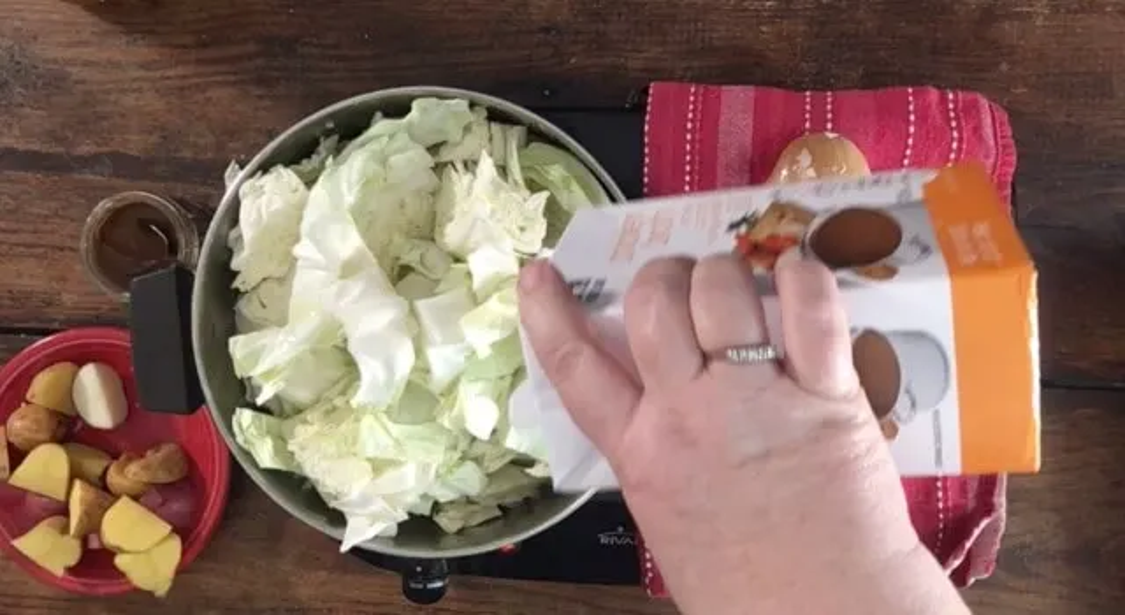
<question>Need depth of the grey cooking pot from the camera. Use m.</question>
<answer>Approximately 1.117 meters</answer>
<question>What's the additional depth of the spot at pixel column 385, row 503 compared with the orange and white carton @ column 892, row 296, in m?</question>
<answer>Approximately 0.238 meters</answer>
<question>The spot at pixel column 37, row 385 from the orange and white carton @ column 892, row 296, distance, in m?</question>
<answer>Approximately 0.606 meters</answer>
